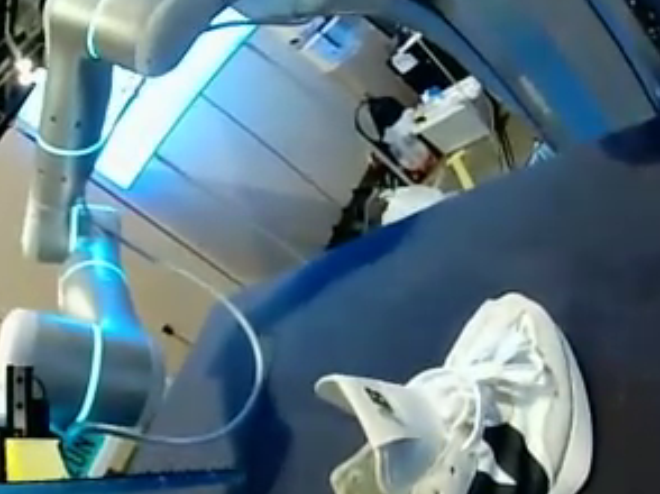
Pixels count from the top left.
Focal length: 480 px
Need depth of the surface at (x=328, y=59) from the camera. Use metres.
3.04 meters
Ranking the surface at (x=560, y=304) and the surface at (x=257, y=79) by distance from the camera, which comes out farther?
The surface at (x=257, y=79)
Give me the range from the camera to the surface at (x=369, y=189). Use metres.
2.99 meters
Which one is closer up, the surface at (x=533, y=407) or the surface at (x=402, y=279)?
The surface at (x=533, y=407)
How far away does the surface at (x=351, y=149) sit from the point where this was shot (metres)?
3.06 meters
